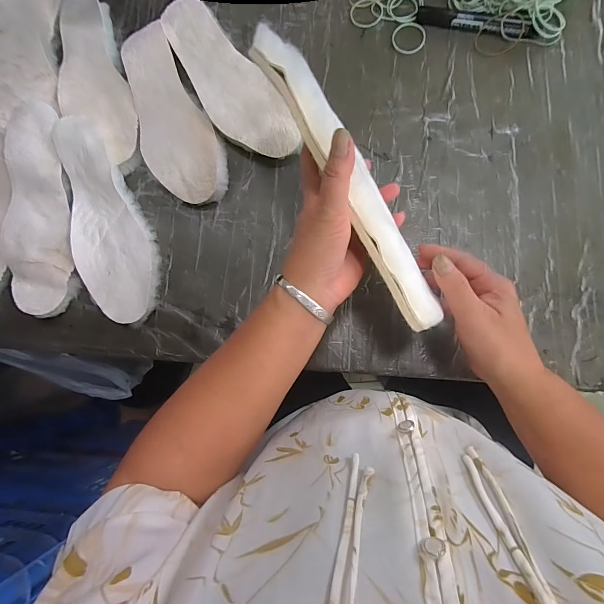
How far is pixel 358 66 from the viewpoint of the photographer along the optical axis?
17.35 inches

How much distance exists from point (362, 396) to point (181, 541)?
17.6cm

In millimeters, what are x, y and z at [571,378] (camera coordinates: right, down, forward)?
(275, 78, 350)

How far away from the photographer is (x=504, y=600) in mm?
169

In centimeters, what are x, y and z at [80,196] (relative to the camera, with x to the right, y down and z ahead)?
(-29.2, -14.0, 46.1)

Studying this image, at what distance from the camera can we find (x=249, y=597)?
0.171 m

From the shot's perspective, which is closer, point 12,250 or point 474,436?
point 474,436

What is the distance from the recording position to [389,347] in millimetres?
388

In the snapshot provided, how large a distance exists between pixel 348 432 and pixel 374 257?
0.139 m

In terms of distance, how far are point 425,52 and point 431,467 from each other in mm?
465

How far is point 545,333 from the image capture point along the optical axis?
14.21 inches

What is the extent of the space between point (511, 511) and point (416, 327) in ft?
0.439

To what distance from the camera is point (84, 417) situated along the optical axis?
41.18 inches

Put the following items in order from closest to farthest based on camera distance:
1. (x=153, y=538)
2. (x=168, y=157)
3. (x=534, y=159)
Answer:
(x=153, y=538) → (x=534, y=159) → (x=168, y=157)

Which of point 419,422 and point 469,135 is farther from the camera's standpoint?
point 469,135

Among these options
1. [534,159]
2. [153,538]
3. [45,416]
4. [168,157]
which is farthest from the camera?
[45,416]

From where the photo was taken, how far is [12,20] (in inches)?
19.88

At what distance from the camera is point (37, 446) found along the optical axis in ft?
3.024

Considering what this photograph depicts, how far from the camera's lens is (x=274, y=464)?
0.835ft

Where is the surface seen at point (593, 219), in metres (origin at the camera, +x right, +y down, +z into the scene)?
(0.310, -0.088, 0.364)

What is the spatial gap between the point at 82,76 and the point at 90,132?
96 mm

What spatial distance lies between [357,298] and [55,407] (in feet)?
3.221

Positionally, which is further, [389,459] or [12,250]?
[12,250]
